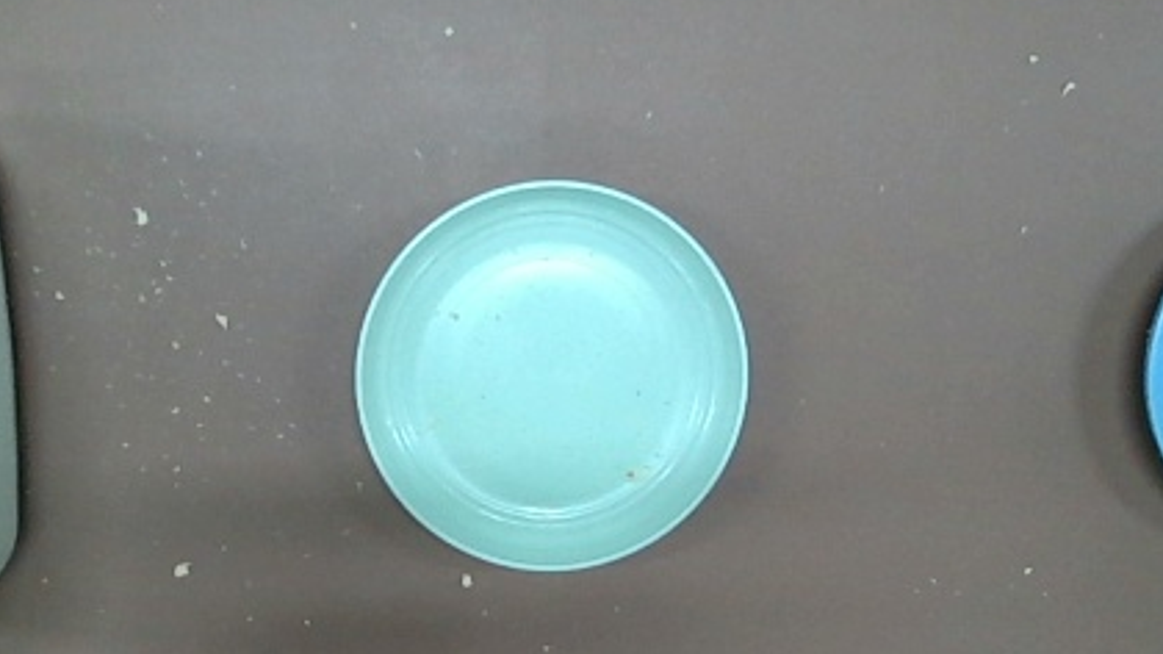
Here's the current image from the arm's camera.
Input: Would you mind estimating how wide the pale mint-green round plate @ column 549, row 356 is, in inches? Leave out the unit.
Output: 7.8
